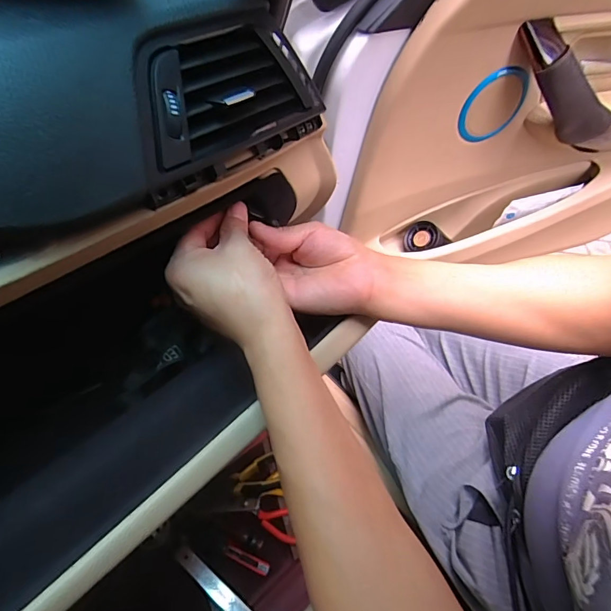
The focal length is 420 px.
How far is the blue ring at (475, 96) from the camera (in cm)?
62.9
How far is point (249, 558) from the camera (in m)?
0.59
